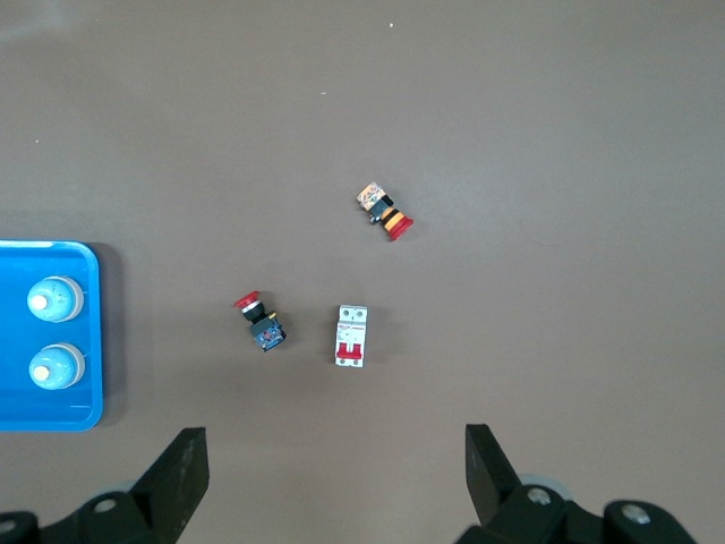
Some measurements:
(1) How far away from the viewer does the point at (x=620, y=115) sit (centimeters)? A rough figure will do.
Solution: Looks like 59 centimeters.
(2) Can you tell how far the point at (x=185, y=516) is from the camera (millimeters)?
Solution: Roughly 130 millimeters from the viewpoint.
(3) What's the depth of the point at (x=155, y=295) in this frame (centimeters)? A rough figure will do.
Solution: 62 centimeters or so.
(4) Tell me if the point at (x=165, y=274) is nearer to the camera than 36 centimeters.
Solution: no
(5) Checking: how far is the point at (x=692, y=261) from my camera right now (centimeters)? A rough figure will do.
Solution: Looks like 60 centimeters.
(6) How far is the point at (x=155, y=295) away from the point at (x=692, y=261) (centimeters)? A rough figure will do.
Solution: My estimate is 75 centimeters.
